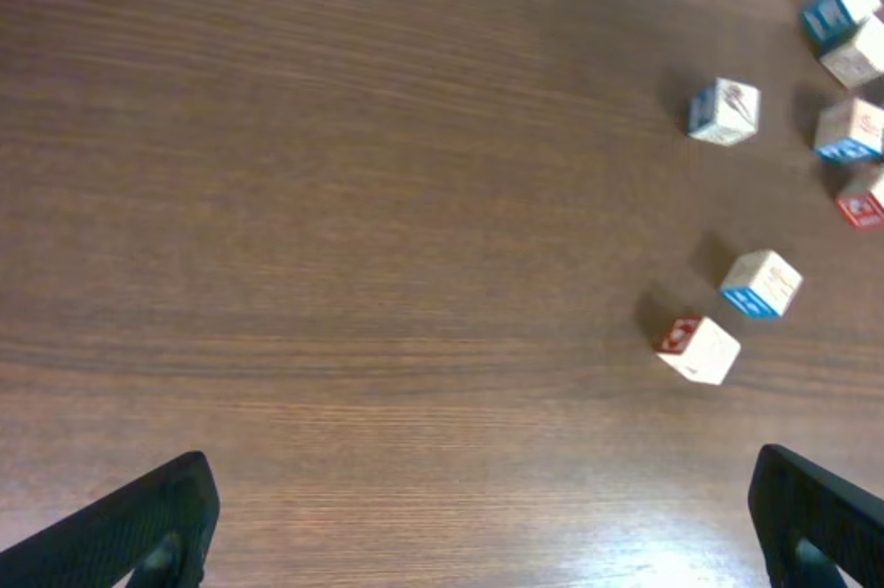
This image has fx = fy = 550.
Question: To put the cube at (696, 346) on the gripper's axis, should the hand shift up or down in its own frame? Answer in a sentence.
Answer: For pointing at the cube at (696, 346), the required vertical shift in the tool frame is down.

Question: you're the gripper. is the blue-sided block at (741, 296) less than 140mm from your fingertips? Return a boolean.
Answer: false

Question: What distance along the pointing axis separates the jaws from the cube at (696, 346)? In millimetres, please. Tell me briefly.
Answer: About 205mm.

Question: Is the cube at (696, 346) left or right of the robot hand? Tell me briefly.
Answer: My answer: right.

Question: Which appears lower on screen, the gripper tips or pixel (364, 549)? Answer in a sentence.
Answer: Pixel (364, 549) is lower in the shot.

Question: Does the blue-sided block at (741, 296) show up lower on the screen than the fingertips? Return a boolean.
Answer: False.

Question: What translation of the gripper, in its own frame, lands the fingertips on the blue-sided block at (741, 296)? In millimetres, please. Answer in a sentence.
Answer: You'd move 165mm to the right, 88mm down and 243mm forward.

